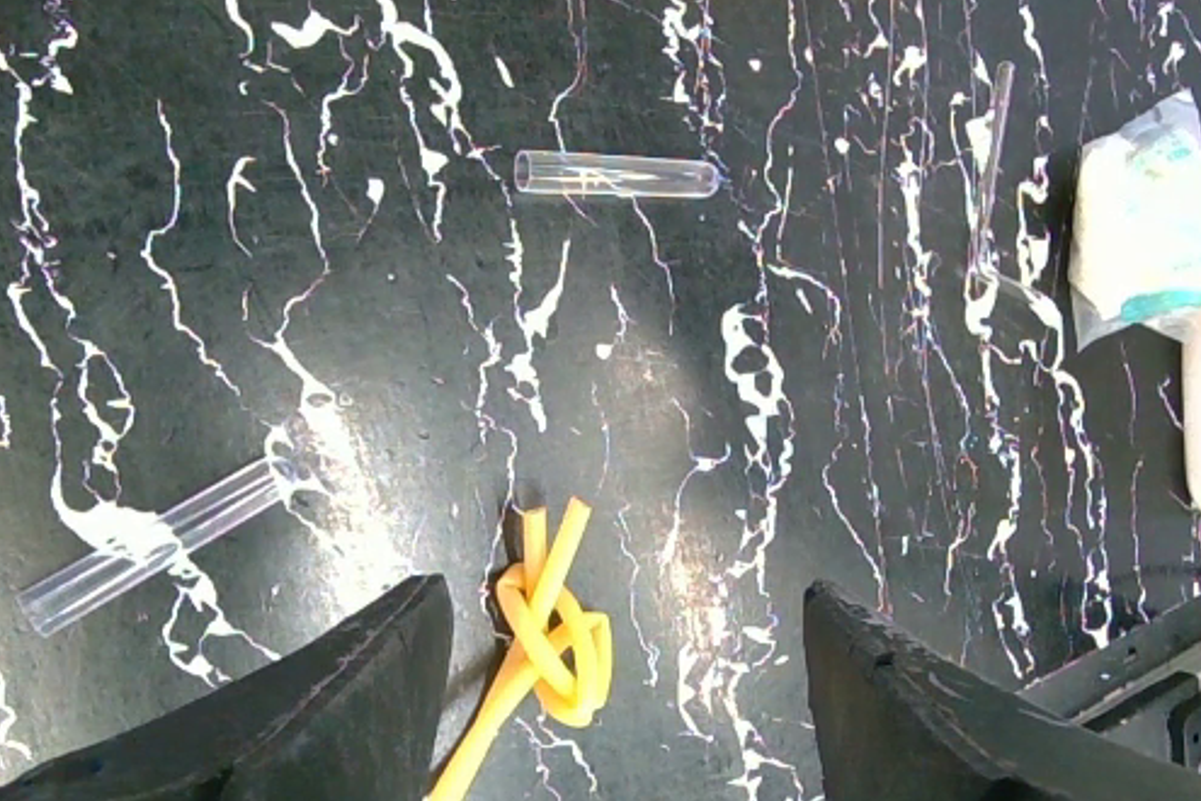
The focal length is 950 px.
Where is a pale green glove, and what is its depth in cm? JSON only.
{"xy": [1134, 236], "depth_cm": 42.5}
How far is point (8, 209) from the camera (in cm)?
24.0
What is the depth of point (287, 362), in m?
0.276
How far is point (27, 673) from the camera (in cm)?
24.7
